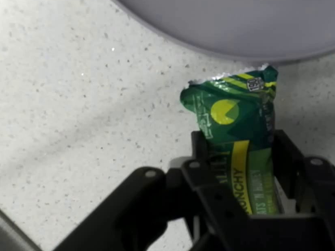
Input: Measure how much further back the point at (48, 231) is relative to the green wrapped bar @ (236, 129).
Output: 10.6 cm
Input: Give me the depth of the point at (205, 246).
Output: 8.3 cm
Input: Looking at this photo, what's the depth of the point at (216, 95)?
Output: 15.6 cm
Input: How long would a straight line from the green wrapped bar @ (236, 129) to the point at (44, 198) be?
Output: 17.4 cm
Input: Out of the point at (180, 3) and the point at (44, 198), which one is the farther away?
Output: the point at (44, 198)
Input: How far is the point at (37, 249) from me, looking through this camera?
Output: 27.1 cm
